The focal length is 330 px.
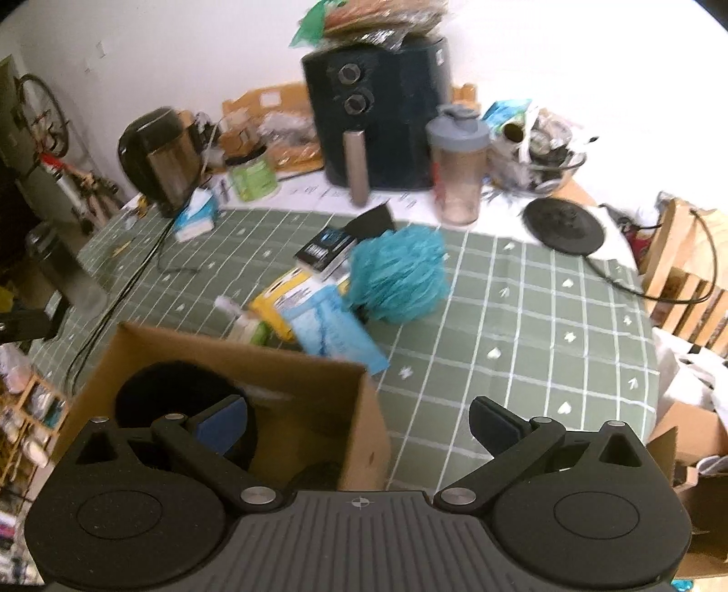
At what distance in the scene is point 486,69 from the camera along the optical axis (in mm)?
613

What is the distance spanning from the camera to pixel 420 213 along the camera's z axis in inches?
22.48

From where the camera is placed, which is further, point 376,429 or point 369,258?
point 369,258

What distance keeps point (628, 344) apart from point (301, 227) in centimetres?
56.1

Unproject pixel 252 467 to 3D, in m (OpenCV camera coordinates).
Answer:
(-0.118, 0.166, 0.339)

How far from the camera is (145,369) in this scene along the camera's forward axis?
27.1 centimetres

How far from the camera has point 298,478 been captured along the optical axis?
1.067 feet

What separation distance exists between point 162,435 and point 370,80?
54.5 cm

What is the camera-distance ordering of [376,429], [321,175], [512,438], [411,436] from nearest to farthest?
[512,438], [376,429], [411,436], [321,175]

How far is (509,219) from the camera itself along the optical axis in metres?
0.53

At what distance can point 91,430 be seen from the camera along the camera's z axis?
0.07m

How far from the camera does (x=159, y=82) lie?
956mm

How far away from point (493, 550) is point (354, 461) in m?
0.16

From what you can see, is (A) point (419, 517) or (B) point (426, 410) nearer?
(A) point (419, 517)

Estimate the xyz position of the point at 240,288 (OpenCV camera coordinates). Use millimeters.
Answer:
(-189, -45, 523)

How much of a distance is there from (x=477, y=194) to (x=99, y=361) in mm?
536

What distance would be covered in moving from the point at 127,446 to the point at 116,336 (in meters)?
0.28

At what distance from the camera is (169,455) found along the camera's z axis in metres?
0.07

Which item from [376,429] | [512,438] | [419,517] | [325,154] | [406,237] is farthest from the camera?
[325,154]

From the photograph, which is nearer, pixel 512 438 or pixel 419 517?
pixel 419 517

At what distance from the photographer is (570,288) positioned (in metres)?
0.42

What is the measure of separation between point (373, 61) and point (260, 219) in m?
0.37

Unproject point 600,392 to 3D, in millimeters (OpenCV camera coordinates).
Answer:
(286, 89, 324)
